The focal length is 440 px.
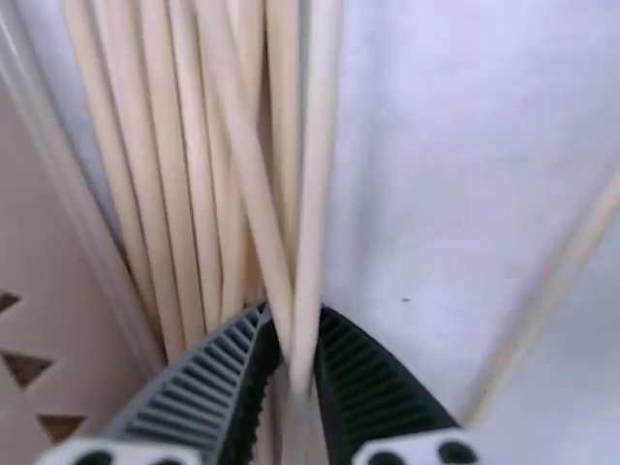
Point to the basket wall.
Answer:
(39,339)

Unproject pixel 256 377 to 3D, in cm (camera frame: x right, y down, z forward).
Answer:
(-1.3, 4.5, 13.3)

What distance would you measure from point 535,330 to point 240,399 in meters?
0.088

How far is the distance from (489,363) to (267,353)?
7.0 centimetres

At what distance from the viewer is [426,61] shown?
0.100m

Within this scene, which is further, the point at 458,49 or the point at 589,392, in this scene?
the point at 589,392

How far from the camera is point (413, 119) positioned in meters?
0.106

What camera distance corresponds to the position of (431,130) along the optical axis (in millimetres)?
107

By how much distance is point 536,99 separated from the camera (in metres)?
0.103

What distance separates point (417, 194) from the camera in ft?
0.373

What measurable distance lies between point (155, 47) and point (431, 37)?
75 millimetres

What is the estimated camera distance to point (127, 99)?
0.427 ft

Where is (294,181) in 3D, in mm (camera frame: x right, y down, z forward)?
(-2, -14, 138)

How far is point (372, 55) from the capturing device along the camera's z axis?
0.329ft

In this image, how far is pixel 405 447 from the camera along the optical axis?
0.325ft

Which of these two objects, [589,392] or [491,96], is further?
[589,392]

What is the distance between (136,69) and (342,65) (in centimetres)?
6.3
